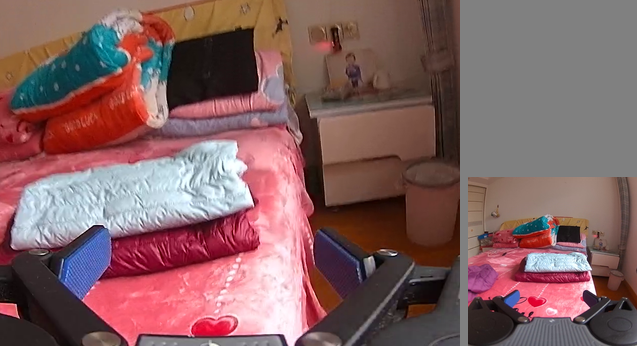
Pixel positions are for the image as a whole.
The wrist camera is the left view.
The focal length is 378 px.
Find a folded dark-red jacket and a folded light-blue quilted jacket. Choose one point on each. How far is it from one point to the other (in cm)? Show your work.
Folded dark-red jacket: pixel (183, 244), depth ≈ 60.5 cm
Folded light-blue quilted jacket: pixel (133, 198), depth ≈ 62.3 cm
Gap in the image plane ≈ 11.4 cm
Depth gap = 62.3 − 60.5 = 1.8 cm
Total distance = √(gap in the image plane² + depth gap²) = √(11.4² + 1.8²) = 11.5 cm
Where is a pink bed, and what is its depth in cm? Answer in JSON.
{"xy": [259, 276], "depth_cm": 54.8}
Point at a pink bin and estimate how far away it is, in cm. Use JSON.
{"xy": [432, 208], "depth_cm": 114.6}
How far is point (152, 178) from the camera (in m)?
0.675
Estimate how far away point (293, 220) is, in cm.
79.4
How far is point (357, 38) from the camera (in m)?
1.729
